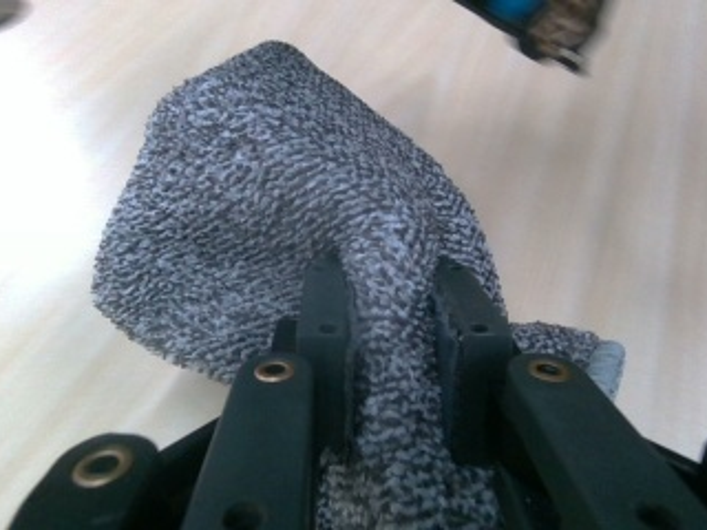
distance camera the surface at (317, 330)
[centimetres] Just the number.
7.4
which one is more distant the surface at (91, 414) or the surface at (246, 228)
surface at (91, 414)
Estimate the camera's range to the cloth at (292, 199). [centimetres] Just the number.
9.5
